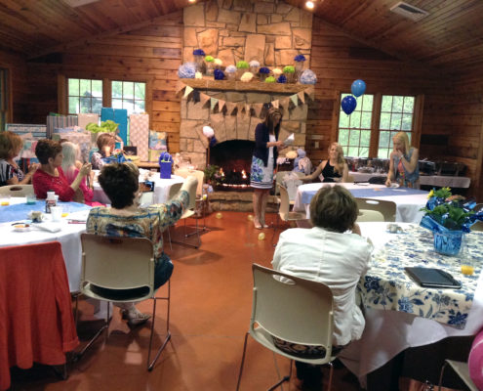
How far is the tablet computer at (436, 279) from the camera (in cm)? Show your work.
Edges: (408, 276), (458, 281)
True size ≈ 22.4 cm
Apparent size = √((458 − 408)² + (281 − 276)²) = 50 px
Focal length ≈ 420 px
Distance = focal length × true size / apparent size = 420 × 22.4 / 50 = 188.2 cm
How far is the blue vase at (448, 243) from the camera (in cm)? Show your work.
Edges: (433, 243), (462, 243)
True size ≈ 15.4 cm
Apparent size = 462 − 433 = 29 px
Distance = focal length × true size / apparent size = 420 × 15.4 / 29 = 223.0 cm
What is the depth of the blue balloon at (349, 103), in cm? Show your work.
Edges: (348, 94), (348, 115)
True size ≈ 31.6 cm
Apparent size = 115 − 94 = 21 px
Distance = focal length × true size / apparent size = 420 × 31.6 / 21 = 632.0 cm
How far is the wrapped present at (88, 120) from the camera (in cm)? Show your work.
Edges: (77, 120), (99, 120)
True size ≈ 33.3 cm
Apparent size = 99 − 77 = 22 px
Distance = focal length × true size / apparent size = 420 × 33.3 / 22 = 635.7 cm
